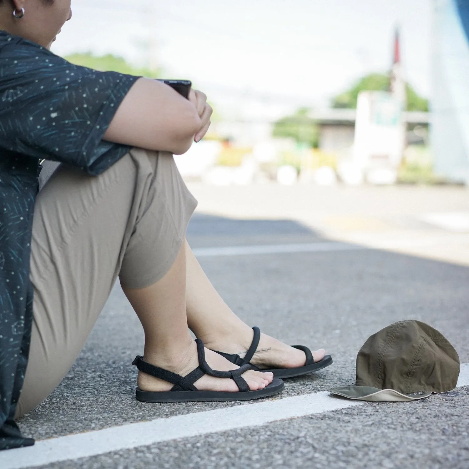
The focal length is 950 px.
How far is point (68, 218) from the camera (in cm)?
162.2
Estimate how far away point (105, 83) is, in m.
1.580
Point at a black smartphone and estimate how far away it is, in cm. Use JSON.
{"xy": [179, 86], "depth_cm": 167.4}
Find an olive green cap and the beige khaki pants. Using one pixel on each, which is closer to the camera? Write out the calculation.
Olive green cap: pixel (403, 364), depth ≈ 188.0 cm
Beige khaki pants: pixel (97, 254), depth ≈ 164.0 cm
Depths: 164.0 < 188.0
Answer: beige khaki pants
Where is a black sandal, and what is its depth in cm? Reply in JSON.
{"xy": [192, 392], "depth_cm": 184.1}
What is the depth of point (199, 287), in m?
1.939
